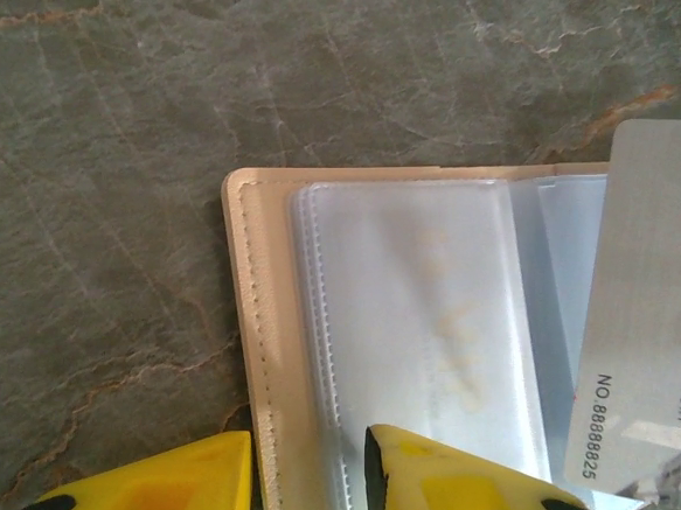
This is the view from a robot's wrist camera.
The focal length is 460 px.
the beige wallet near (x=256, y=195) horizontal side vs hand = left
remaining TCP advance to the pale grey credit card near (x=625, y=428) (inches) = 0.4
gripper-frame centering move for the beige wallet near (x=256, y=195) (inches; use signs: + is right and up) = -0.4, 1.8
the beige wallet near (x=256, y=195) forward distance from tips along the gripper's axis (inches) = 1.0
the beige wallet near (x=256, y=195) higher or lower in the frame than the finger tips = higher
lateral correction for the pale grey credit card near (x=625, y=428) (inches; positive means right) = 2.9
